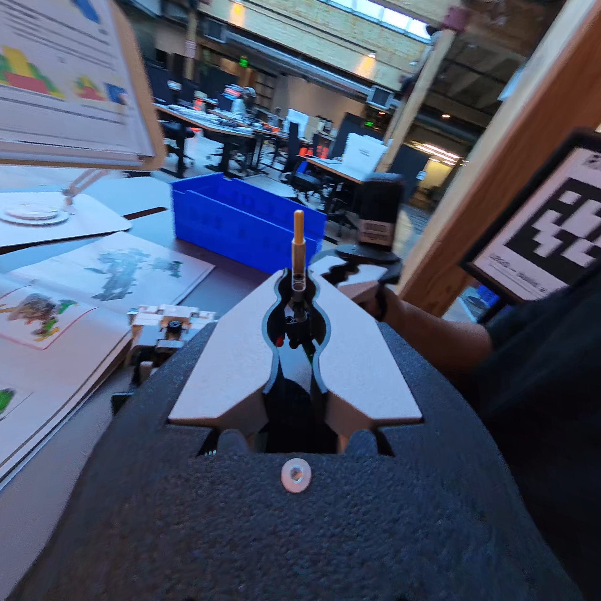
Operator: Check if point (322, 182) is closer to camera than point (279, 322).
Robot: no
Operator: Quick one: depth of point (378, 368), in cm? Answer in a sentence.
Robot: Point (378, 368) sits about 7.8 cm away.
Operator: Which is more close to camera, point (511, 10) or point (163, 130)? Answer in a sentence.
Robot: Point (163, 130) is closer to the camera.
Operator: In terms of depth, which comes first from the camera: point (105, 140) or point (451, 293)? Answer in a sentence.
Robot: Point (105, 140) sits closer.
